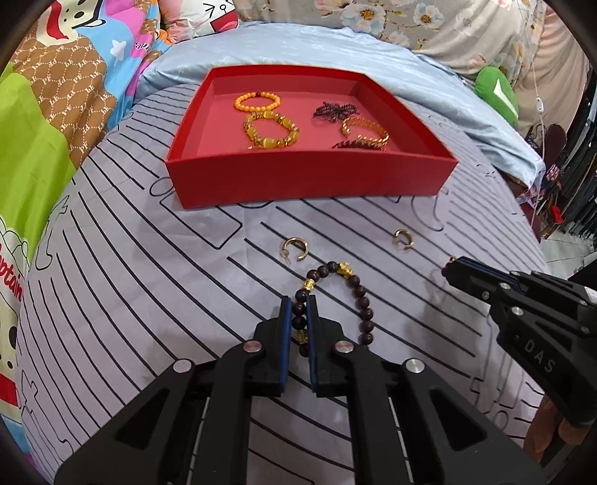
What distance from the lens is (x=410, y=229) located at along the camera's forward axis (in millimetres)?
183

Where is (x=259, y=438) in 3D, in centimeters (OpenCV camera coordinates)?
(-2.2, 11.1, 9.4)

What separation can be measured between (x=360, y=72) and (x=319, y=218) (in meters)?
0.38

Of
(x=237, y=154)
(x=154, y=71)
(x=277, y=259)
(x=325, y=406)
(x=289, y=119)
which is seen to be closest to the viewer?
(x=325, y=406)

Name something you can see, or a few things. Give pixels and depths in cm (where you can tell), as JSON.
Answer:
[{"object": "orange bead bracelet", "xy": [257, 100]}, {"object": "gold chain bracelet", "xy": [363, 130]}, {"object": "green plush", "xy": [496, 93]}, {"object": "red tray", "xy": [306, 179], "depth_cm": 16.4}, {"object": "yellow stone bracelet", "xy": [270, 130]}, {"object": "dark bead bracelet", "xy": [358, 294]}]

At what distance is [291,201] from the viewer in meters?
0.18

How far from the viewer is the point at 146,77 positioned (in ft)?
0.98

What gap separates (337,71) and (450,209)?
0.873 feet

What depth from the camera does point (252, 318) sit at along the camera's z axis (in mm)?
134

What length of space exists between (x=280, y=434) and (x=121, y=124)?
0.42m

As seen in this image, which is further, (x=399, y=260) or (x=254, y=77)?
(x=254, y=77)

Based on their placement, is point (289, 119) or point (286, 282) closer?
point (286, 282)

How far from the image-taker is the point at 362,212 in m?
0.19

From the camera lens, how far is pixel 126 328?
11.5 centimetres

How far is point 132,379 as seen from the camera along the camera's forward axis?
0.322ft

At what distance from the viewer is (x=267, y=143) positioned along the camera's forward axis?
0.21 m

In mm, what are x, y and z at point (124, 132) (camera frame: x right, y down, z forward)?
(-248, -157, 229)

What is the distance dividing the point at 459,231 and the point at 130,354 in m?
0.30
